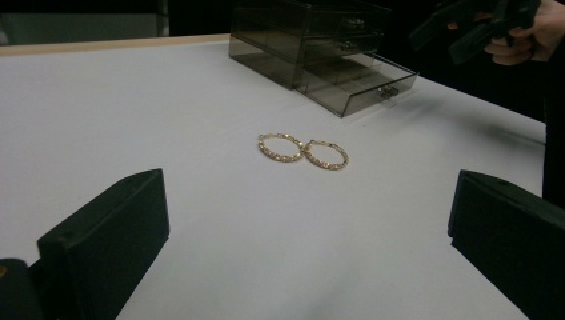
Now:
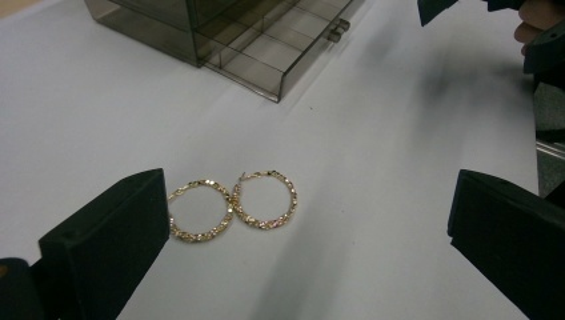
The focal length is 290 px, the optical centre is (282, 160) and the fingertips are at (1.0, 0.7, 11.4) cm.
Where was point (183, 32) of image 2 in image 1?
[290, 64]
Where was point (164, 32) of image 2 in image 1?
[275, 68]
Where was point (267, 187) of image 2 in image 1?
[328, 150]
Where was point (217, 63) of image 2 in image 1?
[304, 90]
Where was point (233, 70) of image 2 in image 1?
[315, 96]
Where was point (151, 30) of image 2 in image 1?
[267, 66]
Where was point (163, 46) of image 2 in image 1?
[270, 75]
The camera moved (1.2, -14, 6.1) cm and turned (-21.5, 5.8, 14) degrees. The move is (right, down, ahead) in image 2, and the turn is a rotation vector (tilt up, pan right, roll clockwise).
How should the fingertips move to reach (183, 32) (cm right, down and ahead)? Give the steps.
In image 1: (290, 64)
Lens distortion: small
Corrected for the turn = (290, 64) rotated by (21.5, -5.8, -14) degrees = (214, -77)
Disparity in y = -77 - 32 = -109 px
Pixels from centre = -77 - 160 = -237 px
Depth = (focal length * move down - pixels from centre * move ahead) / disparity = (290 * (-14) - (-237) * 6.1) / (-109) = (-4060 - (-1445.7)) / (-109) = -2614.3 / (-109) = 24.0 cm
Right of the camera ~ -8.3 cm
Down from the camera ~ -10.6 cm
From the fingertips = (right, down, depth) - fingertips = (-8.3, -10.6, 24.0) - (1.0, 0.7, 11.4) = (-9.3, -11.3, 12.6) cm
Between the fingers? no
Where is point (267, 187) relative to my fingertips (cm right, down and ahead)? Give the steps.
In image 1: (328, 150)
Lens distortion: small
Corrected for the turn = (328, 150) rotated by (21.5, -5.8, -14) degrees = (283, 27)
Disparity in y = 27 - 187 = -160 px
Pixels from centre = 27 - 160 = -133 px
Depth = (focal length * move down - pixels from centre * move ahead) / disparity = (290 * (-14) - (-133) * 6.1) / (-160) = (-4060 - (-811.3)) / (-160) = -3248.7 / (-160) = 20.3 cm
Right of the camera = (x - centre x) * depth / focal length = (267 - 282) * 20.3 / 290 = -1.1 cm
Down from the camera = (y - centre y) * depth / focal length = (187 - 160) * 20.3 / 290 = 1.9 cm
From the fingertips = (right, down, depth) - fingertips = (-1.1, 1.9, 20.3) - (1.0, 0.7, 11.4) = (-2.1, 1.2, 8.9) cm
Between the fingers? no
